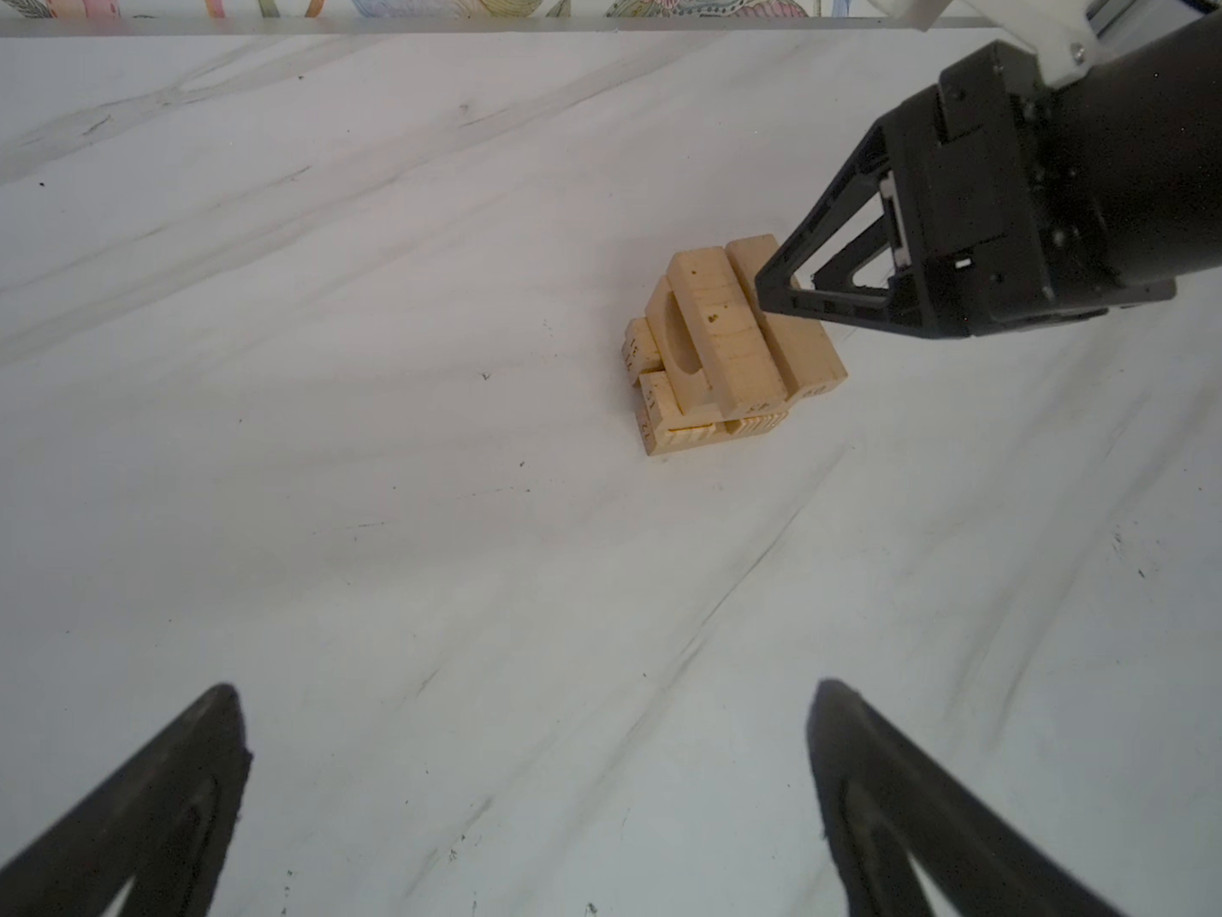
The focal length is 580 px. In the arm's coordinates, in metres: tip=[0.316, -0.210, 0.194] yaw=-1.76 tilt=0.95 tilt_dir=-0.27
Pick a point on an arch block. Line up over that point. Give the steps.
Arch block: pixel (694, 387)
Where the gripper would land: (474, 713)
Error right in the picture: about 0.093 m
Error up in the picture: about 0.124 m
Picture right, in the arm's axes = (cos(yaw), sin(yaw)) = (cos(-1.76), sin(-1.76)) = (-0.188, -0.982)
Picture up, in the arm's axes = (-sin(yaw), cos(yaw)) = (0.982, -0.188)
Move = error right * picture right + error up * picture up = 0.093 * (-0.188, -0.982) + 0.124 * (0.982, -0.188) = (0.104, -0.115) m
Target = tip + move = (0.316, -0.210) + (0.104, -0.115) = (0.420, -0.325) m
Distance to move = sqrt(0.104^2 + (-0.115)^2) = 0.155 m
Lined up to begin with (within 0.02 m)? 0.155 >= 0.02, so no
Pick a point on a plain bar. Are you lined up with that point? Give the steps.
Plain bar: pixel (805, 357)
Where the gripper would land: (474, 713)
Error right in the picture: about 0.135 m
Error up in the picture: about 0.128 m
Picture right, in the arm's axes = (cos(yaw), sin(yaw)) = (cos(-1.76), sin(-1.76)) = (-0.188, -0.982)
Picture up, in the arm's axes = (-sin(yaw), cos(yaw)) = (0.982, -0.188)
Move = error right * picture right + error up * picture up = 0.135 * (-0.188, -0.982) + 0.128 * (0.982, -0.188) = (0.100, -0.157) m
Target = tip + move = (0.316, -0.210) + (0.100, -0.157) = (0.416, -0.367) m
Distance to move = sqrt(0.100^2 + (-0.157)^2) = 0.186 m
Lined up (within 0.02 m)? 0.186 >= 0.02, so no
